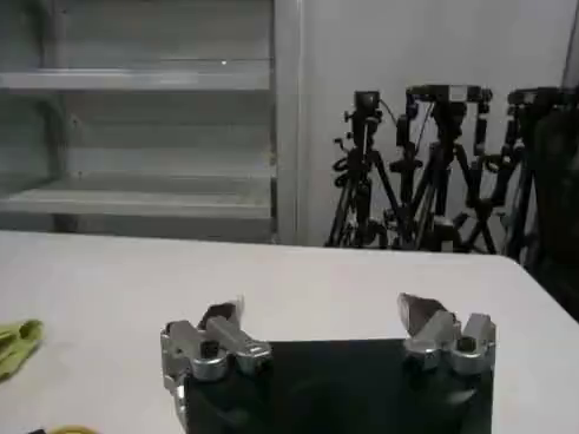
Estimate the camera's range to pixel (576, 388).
I'd say 0.322 m.

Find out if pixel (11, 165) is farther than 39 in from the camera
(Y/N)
Y

